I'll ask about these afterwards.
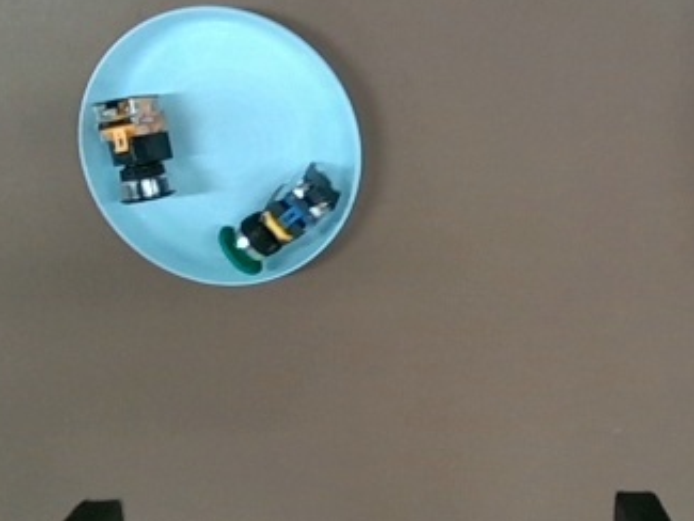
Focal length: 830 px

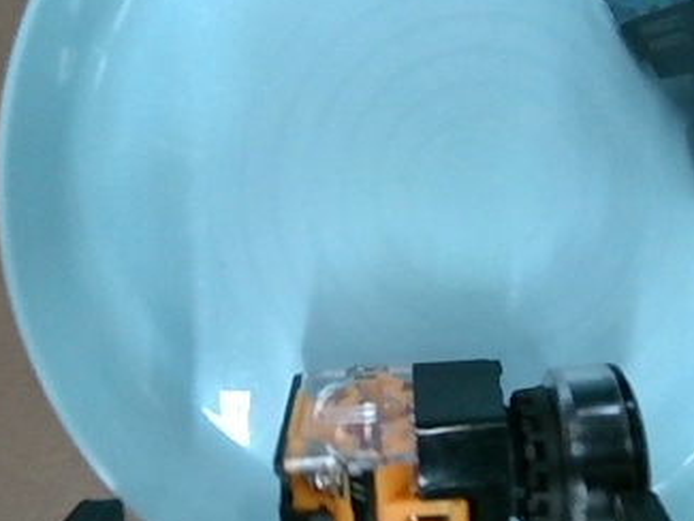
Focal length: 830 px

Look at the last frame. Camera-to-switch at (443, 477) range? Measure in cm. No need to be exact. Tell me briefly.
Close to 15 centimetres.

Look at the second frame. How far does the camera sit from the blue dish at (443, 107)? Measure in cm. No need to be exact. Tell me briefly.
Looks like 17 centimetres.

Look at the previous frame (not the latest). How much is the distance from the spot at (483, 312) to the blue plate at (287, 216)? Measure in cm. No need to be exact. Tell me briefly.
Around 15 centimetres.

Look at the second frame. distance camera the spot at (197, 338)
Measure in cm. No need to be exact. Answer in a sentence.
It's 18 centimetres away.

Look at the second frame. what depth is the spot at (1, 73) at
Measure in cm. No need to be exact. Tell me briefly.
Close to 17 centimetres.

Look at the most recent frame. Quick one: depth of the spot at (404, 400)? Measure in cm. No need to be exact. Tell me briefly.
16 centimetres, roughly.

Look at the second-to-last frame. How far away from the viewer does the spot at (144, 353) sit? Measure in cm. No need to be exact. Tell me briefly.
Somewhere near 63 centimetres.

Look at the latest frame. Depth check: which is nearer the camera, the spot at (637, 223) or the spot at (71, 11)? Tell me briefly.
Going with the spot at (71, 11).

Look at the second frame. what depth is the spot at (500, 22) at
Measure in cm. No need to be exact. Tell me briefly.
About 17 centimetres.

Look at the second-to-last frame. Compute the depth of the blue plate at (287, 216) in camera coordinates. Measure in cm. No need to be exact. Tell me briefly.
53 centimetres, roughly.

